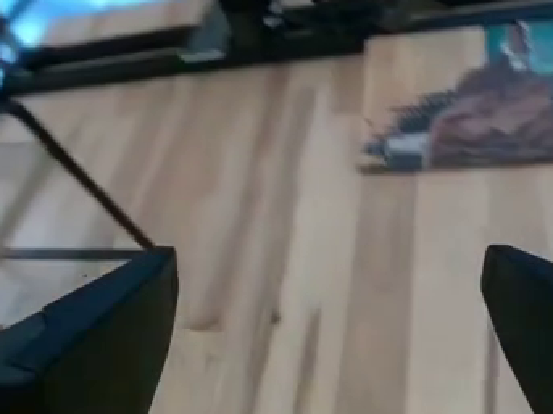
Question: Can you measure the book seen at [526, 91] to pixel [428, 342]? (in centimeters) Number only.
Answer: 23.1

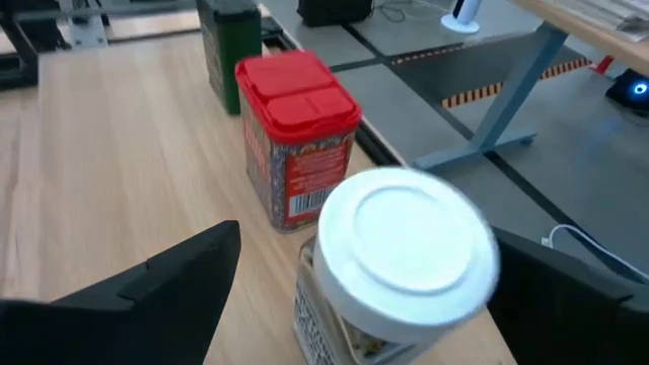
Question: Can you measure pixel [494, 113] to pixel [480, 68]? (in centimeters) Number only.
Answer: 91.5

